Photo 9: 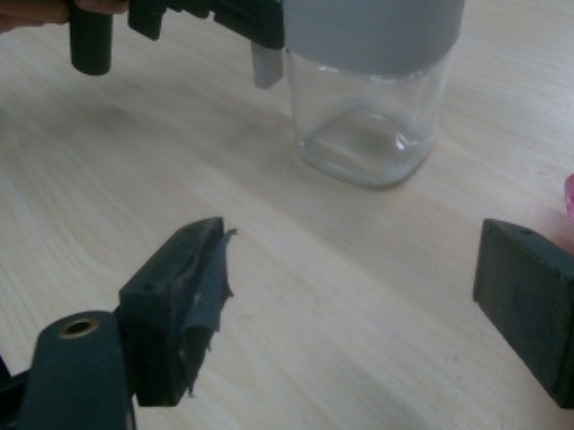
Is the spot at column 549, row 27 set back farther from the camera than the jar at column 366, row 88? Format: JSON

{"value": true}

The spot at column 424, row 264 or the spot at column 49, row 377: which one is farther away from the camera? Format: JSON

{"value": "spot at column 424, row 264"}

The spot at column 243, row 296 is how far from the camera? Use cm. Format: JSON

{"value_cm": 18}

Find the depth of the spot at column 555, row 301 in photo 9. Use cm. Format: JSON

{"value_cm": 7}

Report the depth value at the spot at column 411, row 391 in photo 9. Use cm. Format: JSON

{"value_cm": 14}

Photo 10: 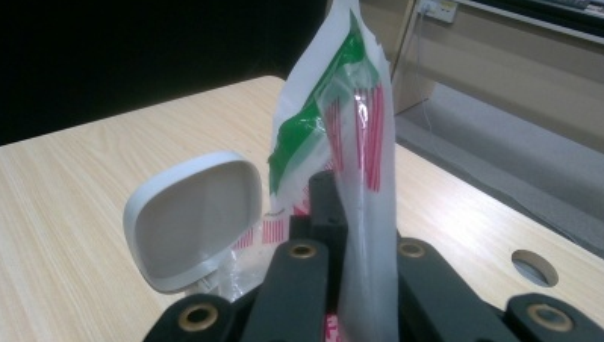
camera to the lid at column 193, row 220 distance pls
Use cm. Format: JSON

{"value_cm": 17}

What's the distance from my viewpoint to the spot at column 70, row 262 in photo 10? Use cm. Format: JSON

{"value_cm": 30}

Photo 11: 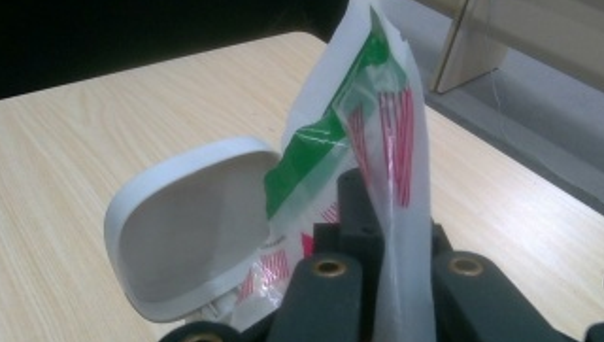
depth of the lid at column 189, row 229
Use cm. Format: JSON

{"value_cm": 16}

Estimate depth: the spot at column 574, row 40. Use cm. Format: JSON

{"value_cm": 139}

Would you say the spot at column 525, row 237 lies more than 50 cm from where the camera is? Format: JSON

{"value": false}

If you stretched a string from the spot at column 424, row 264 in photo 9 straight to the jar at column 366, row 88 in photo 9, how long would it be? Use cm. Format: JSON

{"value_cm": 9}

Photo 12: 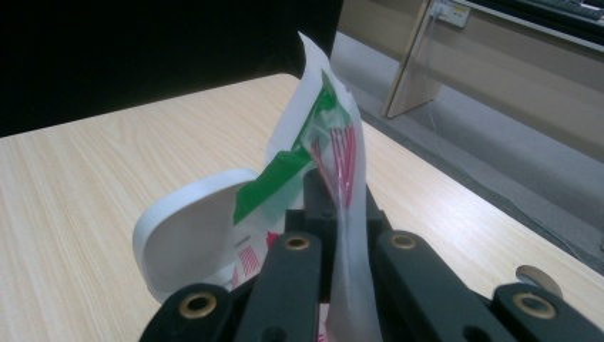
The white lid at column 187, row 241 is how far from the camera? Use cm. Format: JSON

{"value_cm": 15}

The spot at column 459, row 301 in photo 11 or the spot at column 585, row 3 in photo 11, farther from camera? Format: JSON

{"value": "spot at column 585, row 3 in photo 11"}

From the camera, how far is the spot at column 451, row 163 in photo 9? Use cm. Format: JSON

{"value_cm": 22}

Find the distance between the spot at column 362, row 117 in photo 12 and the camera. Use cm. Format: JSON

{"value_cm": 190}

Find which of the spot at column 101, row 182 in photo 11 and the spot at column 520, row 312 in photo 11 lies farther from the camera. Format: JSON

{"value": "spot at column 101, row 182 in photo 11"}

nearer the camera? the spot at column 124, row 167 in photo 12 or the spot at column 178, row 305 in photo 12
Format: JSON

{"value": "spot at column 178, row 305 in photo 12"}

